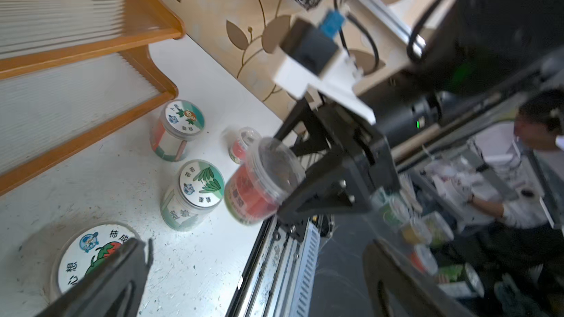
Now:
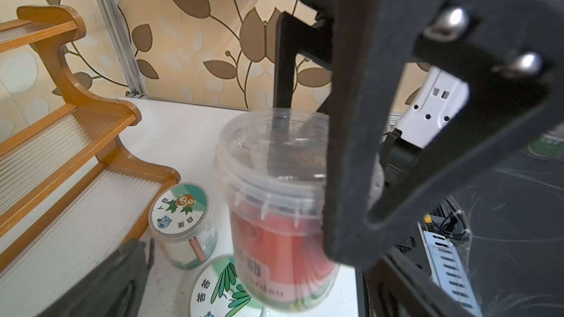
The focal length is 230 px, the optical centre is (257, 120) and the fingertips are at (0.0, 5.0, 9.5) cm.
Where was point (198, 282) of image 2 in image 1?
[187, 166]
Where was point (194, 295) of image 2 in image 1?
[184, 171]
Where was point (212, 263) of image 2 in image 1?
[198, 162]
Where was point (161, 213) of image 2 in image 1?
[172, 112]
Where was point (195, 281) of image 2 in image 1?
[185, 164]
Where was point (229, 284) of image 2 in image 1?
[205, 177]
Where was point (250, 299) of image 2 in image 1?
[216, 191]
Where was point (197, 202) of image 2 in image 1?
[197, 121]
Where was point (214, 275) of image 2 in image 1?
[198, 168]
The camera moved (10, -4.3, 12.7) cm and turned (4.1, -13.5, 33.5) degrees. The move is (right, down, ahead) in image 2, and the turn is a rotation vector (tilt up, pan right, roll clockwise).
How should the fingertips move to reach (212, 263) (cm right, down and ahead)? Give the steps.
Same point in image 1: (198, 162)
Lens distortion: small
Without the rotation = (198, 162) rotated by (-4.1, 13.5, -33.5) degrees = (287, 188)
Disparity in x = 287 − 212 = 75 px
Pixels from centre = 287 − 257 = 30 px
Depth = (focal length × move right − pixels from centre × move ahead) ÷ disparity = (230 × 10 − 30 × 12.7) ÷ 75 = (2300 − 381) ÷ 75 = 1919 ÷ 75 = 25.6 cm
Right of the camera ≈ -5.0 cm
Down from the camera ≈ 15.0 cm
From the fingertips = (right, down, depth) − fingertips = (-5.0, 15.0, 25.6) − (0.0, 5.0, 9.5) = (-5.0, 10.0, 16.1) cm
Would the fingertips close on that exact spot? no
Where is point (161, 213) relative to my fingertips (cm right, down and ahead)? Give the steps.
Same point in image 1: (172, 112)
Lens distortion: small
Without the rotation = (172, 112) rotated by (-4.1, 13.5, -33.5) degrees = (240, 159)
Disparity in x = 240 − 161 = 79 px
Pixels from centre = 240 − 257 = -17 px
Depth = (focal length × move right − pixels from centre × move ahead) ÷ disparity = (230 × 10 − (-17) × 12.7) ÷ 79 = (2300 − (-215.9)) ÷ 79 = 2515.9 ÷ 79 = 31.8 cm
Right of the camera ≈ -13.3 cm
Down from the camera ≈ 12.1 cm
From the fingertips = (right, down, depth) − fingertips = (-13.3, 12.1, 31.8) − (0.0, 5.0, 9.5) = (-13.3, 7.1, 22.3) cm
Would the fingertips close on that exact spot? no
